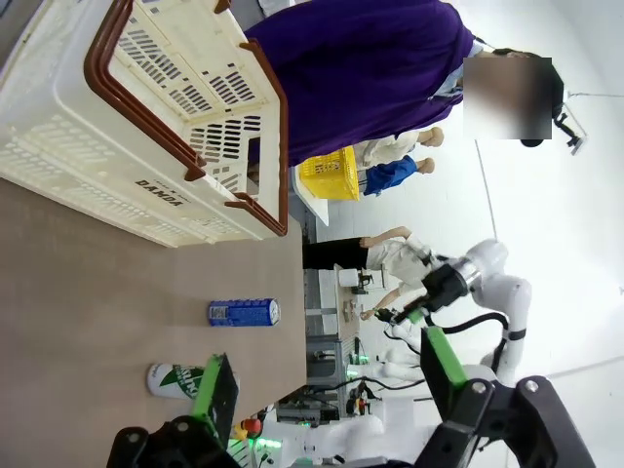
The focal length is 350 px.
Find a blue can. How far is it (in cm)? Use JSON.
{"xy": [245, 312], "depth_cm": 55.7}
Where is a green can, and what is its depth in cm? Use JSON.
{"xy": [176, 378], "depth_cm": 39.1}
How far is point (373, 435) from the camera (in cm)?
89.5
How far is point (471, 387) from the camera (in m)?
0.095
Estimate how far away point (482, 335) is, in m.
3.114
